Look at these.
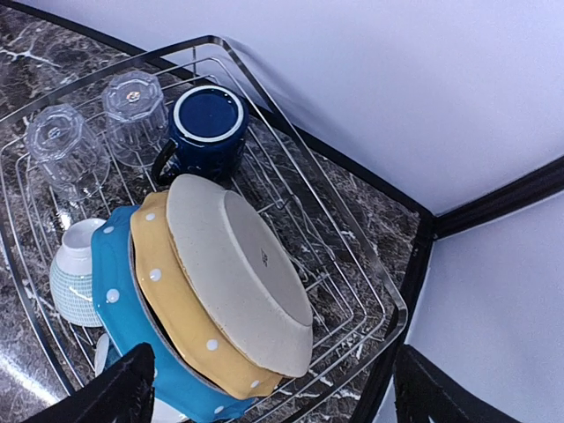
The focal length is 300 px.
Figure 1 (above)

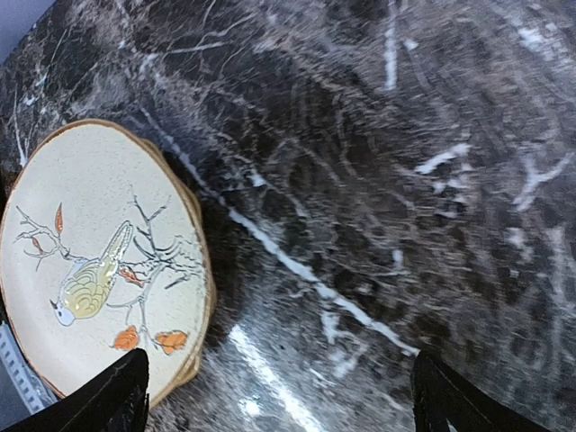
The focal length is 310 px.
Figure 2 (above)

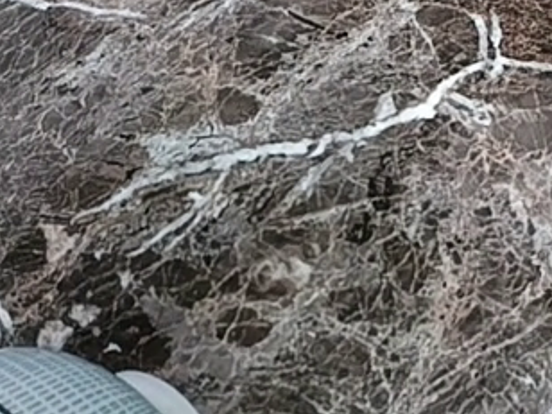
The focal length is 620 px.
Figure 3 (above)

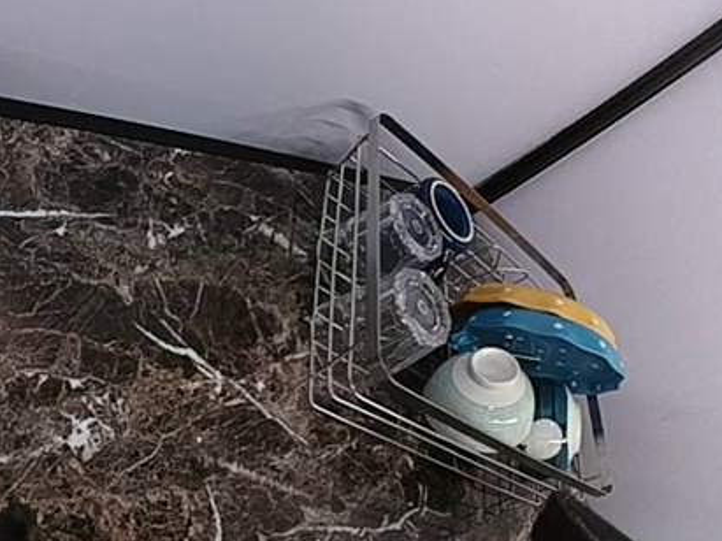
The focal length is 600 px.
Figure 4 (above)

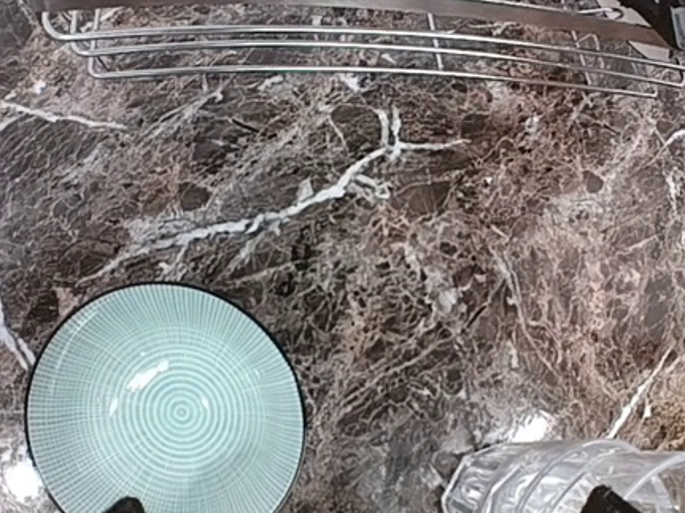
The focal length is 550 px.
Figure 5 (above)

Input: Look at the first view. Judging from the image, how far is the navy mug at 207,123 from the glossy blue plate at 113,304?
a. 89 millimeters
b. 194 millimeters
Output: b.
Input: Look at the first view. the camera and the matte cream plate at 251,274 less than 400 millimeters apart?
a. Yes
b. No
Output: a.
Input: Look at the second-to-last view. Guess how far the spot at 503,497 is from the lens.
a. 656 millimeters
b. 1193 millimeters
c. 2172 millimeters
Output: a.
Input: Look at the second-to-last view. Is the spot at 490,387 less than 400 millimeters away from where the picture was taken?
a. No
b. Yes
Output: a.
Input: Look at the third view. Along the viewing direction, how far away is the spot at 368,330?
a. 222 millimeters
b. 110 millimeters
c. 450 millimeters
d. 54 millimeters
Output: a.
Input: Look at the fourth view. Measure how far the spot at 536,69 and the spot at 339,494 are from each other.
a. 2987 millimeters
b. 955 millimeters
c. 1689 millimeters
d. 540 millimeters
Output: d.
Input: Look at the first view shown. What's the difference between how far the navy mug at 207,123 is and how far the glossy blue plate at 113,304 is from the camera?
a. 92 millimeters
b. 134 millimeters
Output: b.
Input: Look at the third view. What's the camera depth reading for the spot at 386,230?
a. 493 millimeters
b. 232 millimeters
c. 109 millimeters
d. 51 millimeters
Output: b.
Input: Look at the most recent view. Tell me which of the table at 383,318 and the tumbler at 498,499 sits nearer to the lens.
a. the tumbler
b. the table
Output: a.
